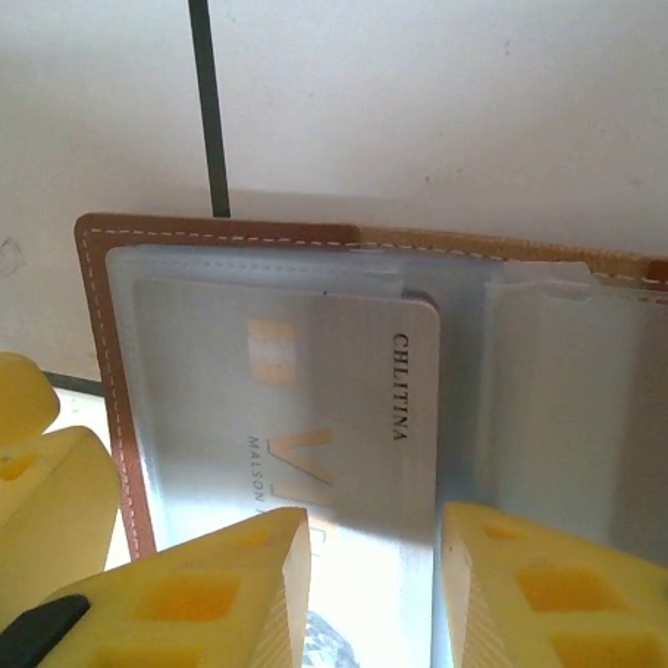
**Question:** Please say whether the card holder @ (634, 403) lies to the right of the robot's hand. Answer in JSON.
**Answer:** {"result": true}

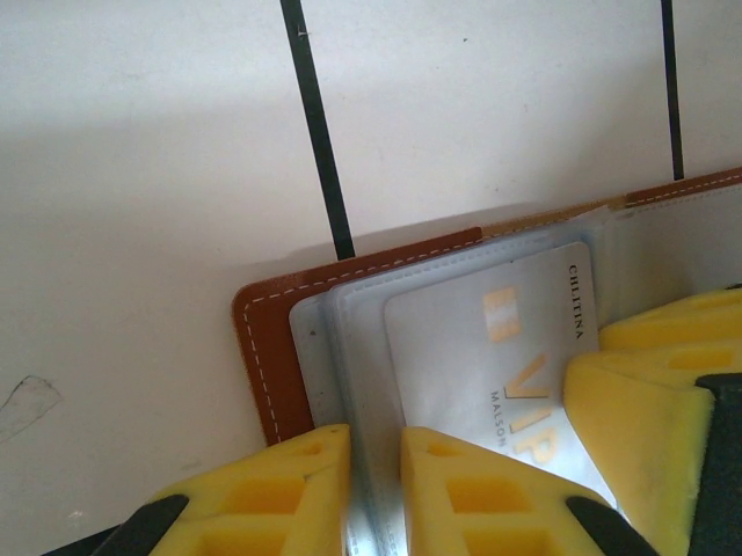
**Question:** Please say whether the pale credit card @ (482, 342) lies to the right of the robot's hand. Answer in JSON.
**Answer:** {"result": true}

